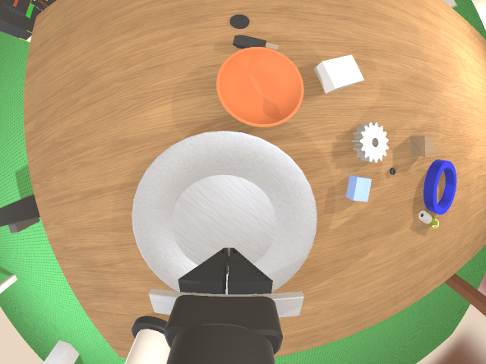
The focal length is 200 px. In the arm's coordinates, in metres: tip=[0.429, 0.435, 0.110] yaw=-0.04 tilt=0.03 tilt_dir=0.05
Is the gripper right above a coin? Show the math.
Coin: at (239, 21)
Spot straight below the gripper: (229, 225)
Gap right in the image ≈ 0.013 m
Gap up in the image ≈ 0.255 m
Image right, in the arm's axes = (cos(yaw), sin(yaw)) = (cos(-0.04), sin(-0.04)) = (0.999, -0.040)
Image up, in the arm's axes = (-sin(yaw), cos(yaw)) = (0.040, 0.999)
Move = gap right * image right + gap up * image up = 0.013 * (0.999, -0.040) + 0.255 * (0.040, 0.999) = (0.023, 0.254) m
New position = tip + move = (0.429, 0.435) + (0.023, 0.254) = (0.452, 0.689) m
Distance to move = sqrt(0.023^2 + 0.254^2) = 0.255 m
Lined up (within 0.02 m)? 0.255 >= 0.02, so no
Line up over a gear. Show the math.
Gear: at (366, 142)
Spot straight below the gripper: (229, 225)
Gap right in the image ≈ 0.167 m
Gap up in the image ≈ 0.106 m
Image right, in the arm's axes = (cos(yaw), sin(yaw)) = (cos(-0.04), sin(-0.04)) = (0.999, -0.040)
Image up, in the arm's axes = (-sin(yaw), cos(yaw)) = (0.040, 0.999)
Move = gap right * image right + gap up * image up = 0.167 * (0.999, -0.040) + 0.106 * (0.040, 0.999) = (0.171, 0.099) m
New position = tip + move = (0.429, 0.435) + (0.171, 0.099) = (0.600, 0.534) m
Distance to move = sqrt(0.171^2 + 0.099^2) = 0.198 m
Lined up before the move (within 0.02 m)? 0.198 >= 0.02, so no
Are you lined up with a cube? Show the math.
Cube: at (422, 145)
Spot straight below the gripper: (229, 225)
Gap right in the image ≈ 0.281 m
Gap up in the image ≈ 0.114 m
Image right, in the arm's axes = (cos(yaw), sin(yaw)) = (cos(-0.04), sin(-0.04)) = (0.999, -0.040)
Image up, in the arm's axes = (-sin(yaw), cos(yaw)) = (0.040, 0.999)
Move = gap right * image right + gap up * image up = 0.281 * (0.999, -0.040) + 0.114 * (0.040, 0.999) = (0.285, 0.103) m
New position = tip + move = (0.429, 0.435) + (0.285, 0.103) = (0.714, 0.538) m
Distance to move = sqrt(0.285^2 + 0.103^2) = 0.303 m
Lined up (within 0.02 m)? 0.303 >= 0.02, so no
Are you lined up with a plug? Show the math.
Plug: at (252, 42)
Spot straight below the gripper: (229, 225)
Gap right in the image ≈ 0.026 m
Gap up in the image ≈ 0.216 m
Image right, in the arm's axes = (cos(yaw), sin(yaw)) = (cos(-0.04), sin(-0.04)) = (0.999, -0.040)
Image up, in the arm's axes = (-sin(yaw), cos(yaw)) = (0.040, 0.999)
Move = gap right * image right + gap up * image up = 0.026 * (0.999, -0.040) + 0.216 * (0.040, 0.999) = (0.035, 0.215) m
New position = tip + move = (0.429, 0.435) + (0.035, 0.215) = (0.464, 0.650) m
Distance to move = sqrt(0.035^2 + 0.215^2) = 0.218 m
Lined up (within 0.02 m)? 0.218 >= 0.02, so no
